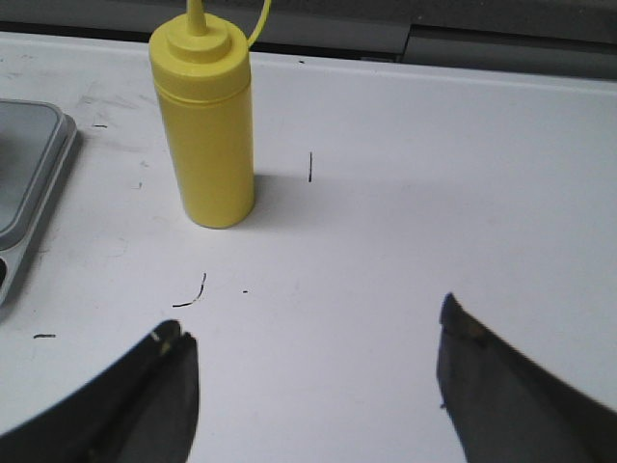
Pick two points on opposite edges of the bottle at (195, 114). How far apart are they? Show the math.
Actual size ≈ 5.8 cm
Endpoints: (162, 116), (250, 112)
Size in pixels = √((250 − 162)² + (116 − 112)²) = 88 px
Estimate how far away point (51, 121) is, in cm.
41.6
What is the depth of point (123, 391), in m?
0.080
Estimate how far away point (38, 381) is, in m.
0.332
